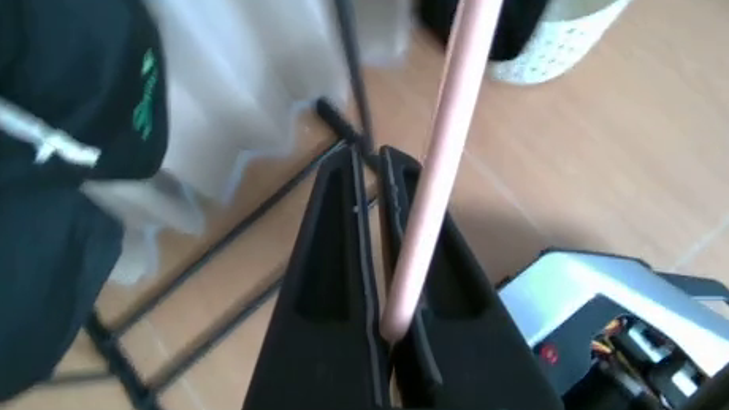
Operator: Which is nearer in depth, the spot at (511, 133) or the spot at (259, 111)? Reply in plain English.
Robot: The spot at (259, 111), by the look of it.
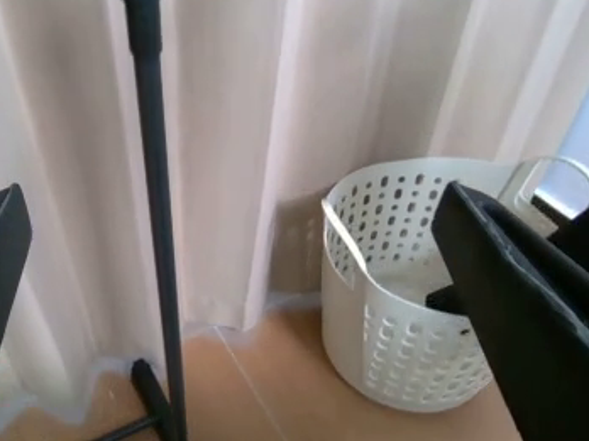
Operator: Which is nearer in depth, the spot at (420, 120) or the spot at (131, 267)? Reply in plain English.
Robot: The spot at (131, 267), by the look of it.
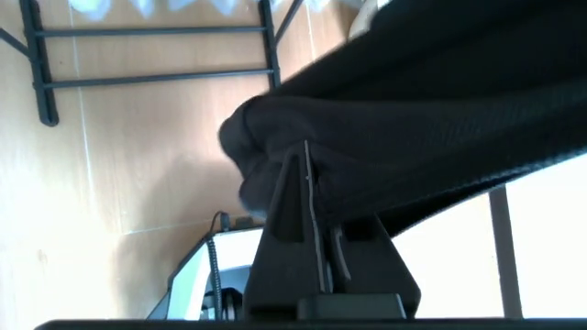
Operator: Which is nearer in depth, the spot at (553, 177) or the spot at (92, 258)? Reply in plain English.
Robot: The spot at (92, 258), by the look of it.
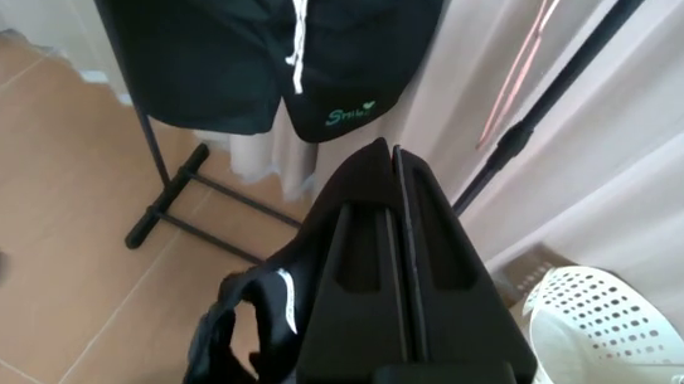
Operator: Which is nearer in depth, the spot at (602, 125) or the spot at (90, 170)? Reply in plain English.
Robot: The spot at (602, 125), by the look of it.
